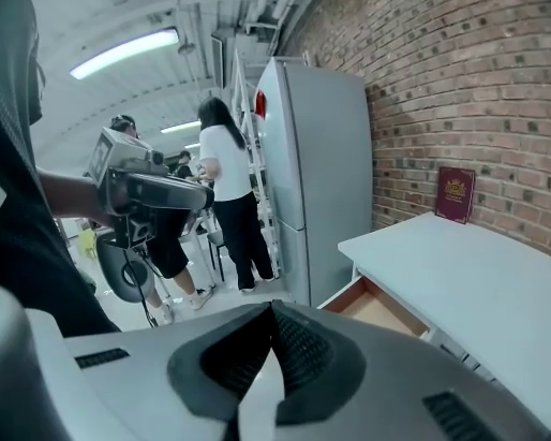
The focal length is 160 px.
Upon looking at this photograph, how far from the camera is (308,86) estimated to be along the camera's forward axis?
0.63 m

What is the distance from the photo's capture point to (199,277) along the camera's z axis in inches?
62.03

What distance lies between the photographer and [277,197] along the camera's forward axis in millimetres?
1026

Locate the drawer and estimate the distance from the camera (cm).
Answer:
(376, 309), 47.5 cm

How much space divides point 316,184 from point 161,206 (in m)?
0.72

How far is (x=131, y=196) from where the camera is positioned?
0.17 metres

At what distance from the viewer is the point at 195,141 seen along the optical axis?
3.57 m

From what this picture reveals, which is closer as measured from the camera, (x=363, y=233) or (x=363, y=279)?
(x=363, y=279)

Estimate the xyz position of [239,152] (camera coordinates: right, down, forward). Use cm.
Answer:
(-23.8, -44.9, 101.4)

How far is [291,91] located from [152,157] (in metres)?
0.69

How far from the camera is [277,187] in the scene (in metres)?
0.97

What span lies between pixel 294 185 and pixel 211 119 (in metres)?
0.69

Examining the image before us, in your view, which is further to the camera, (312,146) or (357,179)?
(357,179)

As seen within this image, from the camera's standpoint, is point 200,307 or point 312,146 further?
point 200,307

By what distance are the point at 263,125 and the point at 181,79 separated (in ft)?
8.21

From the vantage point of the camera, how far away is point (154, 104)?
231.8 centimetres

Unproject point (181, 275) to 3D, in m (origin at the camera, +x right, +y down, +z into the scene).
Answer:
(-0.708, 0.415, 1.091)

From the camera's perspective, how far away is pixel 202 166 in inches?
35.63
